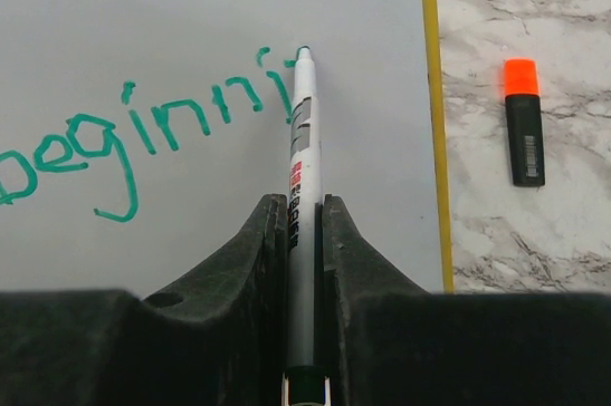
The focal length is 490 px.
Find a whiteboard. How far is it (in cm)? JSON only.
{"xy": [54, 23], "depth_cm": 16.7}
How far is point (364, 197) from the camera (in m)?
0.237
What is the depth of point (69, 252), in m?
0.213
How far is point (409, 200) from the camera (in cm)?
24.5
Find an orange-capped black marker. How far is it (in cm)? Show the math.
Location: (524, 110)
Edges: (518, 59), (529, 186)
Apparent span = √((529 - 518)² + (186 - 59)²) = 127 px
Actual span ≈ 10.5 cm
Depth = focal length · actual span / apparent span = 490 · 10.5 / 127 = 40.5 cm
